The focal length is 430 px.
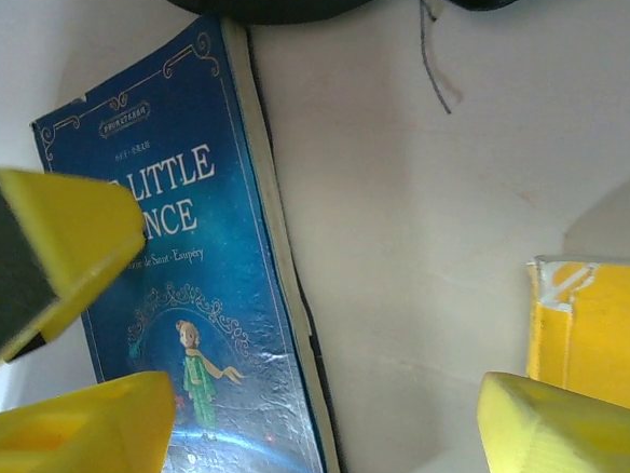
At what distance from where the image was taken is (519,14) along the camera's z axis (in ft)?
0.42

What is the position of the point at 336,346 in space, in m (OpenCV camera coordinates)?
(0.009, 0.045, 0.175)

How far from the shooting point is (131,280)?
0.694ft

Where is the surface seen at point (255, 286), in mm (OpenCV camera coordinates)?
(-24, 21, 174)

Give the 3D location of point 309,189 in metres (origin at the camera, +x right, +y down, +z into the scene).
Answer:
(-0.002, -0.019, 0.171)

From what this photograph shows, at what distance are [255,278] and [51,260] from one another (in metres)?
0.08

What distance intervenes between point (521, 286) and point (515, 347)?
2.1 cm

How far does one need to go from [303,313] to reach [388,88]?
93 mm

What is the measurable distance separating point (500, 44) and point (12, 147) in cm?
27.7

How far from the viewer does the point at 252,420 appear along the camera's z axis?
187 millimetres

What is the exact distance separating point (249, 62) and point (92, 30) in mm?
102

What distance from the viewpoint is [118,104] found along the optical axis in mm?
196

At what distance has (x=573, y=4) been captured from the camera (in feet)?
0.40

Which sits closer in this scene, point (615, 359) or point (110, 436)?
point (110, 436)

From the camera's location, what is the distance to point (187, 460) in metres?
0.21

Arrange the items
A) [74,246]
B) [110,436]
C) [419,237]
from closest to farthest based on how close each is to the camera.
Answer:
[110,436] < [74,246] < [419,237]

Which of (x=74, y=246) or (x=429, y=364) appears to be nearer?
(x=74, y=246)

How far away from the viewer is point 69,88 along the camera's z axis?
230mm

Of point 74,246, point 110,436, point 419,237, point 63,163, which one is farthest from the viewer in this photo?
point 63,163

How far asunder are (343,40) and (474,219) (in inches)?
3.15

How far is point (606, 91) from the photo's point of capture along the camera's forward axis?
0.396ft

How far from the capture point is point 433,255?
5.94 inches

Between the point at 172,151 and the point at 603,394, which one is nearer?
the point at 603,394
